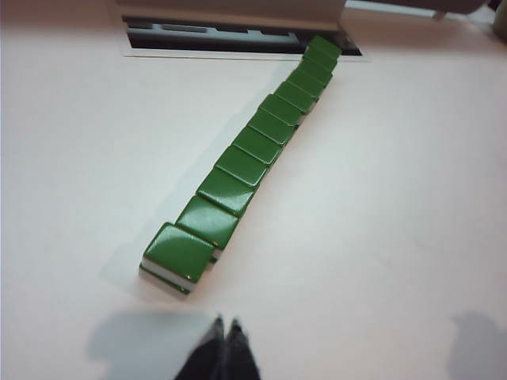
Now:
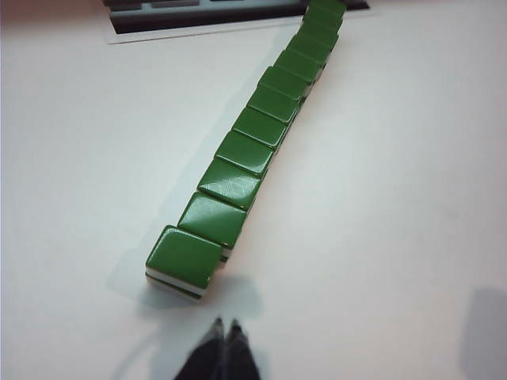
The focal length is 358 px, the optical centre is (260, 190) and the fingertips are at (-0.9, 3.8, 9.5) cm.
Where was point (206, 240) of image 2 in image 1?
[200, 239]
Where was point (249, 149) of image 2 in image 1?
[246, 163]
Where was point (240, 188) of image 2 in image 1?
[235, 196]
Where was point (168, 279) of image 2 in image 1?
[161, 272]
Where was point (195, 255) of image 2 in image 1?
[190, 252]
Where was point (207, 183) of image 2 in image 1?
[206, 189]
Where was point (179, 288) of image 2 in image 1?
[169, 282]
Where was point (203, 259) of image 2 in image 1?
[197, 256]
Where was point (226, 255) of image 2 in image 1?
[216, 256]
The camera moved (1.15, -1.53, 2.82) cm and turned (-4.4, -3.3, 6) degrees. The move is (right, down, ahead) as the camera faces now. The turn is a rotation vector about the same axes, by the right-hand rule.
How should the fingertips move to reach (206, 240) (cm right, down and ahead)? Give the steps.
Same point in image 1: (200, 239)
Lens distortion: small
Corrected for the turn = (200, 239) rotated by (4.4, 3.3, -6) degrees = (225, 216)
Disparity in y = 216 - 240 = -24 px
Pixels from centre = 216 - 190 = 26 px
Depth = (focal length · move down - pixels from centre · move ahead) / disparity = (358 · (-1.53) - 26 · 2.82) / (-24) = (-547.74 - 73.32) / (-24) = -621.06 / (-24) = 25.9 cm
Right of the camera = (x - centre x) · depth / focal length = (206 - 260) · 25.9 / 358 = -3.9 cm
Down from the camera = (y - centre y) · depth / focal length = (240 - 190) · 25.9 / 358 = 3.6 cm
Offset = (right, down, depth) - fingertips = (-3.9, 3.6, 25.9) - (-0.9, 3.8, 9.5) = (-3.0, -0.2, 16.4) cm
Between the fingers? no
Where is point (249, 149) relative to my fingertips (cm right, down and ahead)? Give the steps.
Same point in image 1: (246, 163)
Lens distortion: small
Corrected for the turn = (246, 163) rotated by (4.4, 3.3, -6) degrees = (262, 136)
Disparity in x = 262 - 249 = 13 px
Pixels from centre = 262 - 260 = 2 px
Depth = (focal length · move right - pixels from centre · move ahead) / disparity = (358 · 1.15 - 2 · 2.82) / 13 = (411.7 - 5.64) / 13 = 406.06 / 13 = 31.2 cm
Right of the camera = (x - centre x) · depth / focal length = (249 - 260) · 31.2 / 358 = -1.0 cm
Down from the camera = (y - centre y) · depth / focal length = (149 - 190) · 31.2 / 358 = -3.6 cm
Offset = (right, down, depth) - fingertips = (-1.0, -3.6, 31.2) - (-0.9, 3.8, 9.5) = (-0.1, -7.4, 21.7) cm
Between the fingers? no
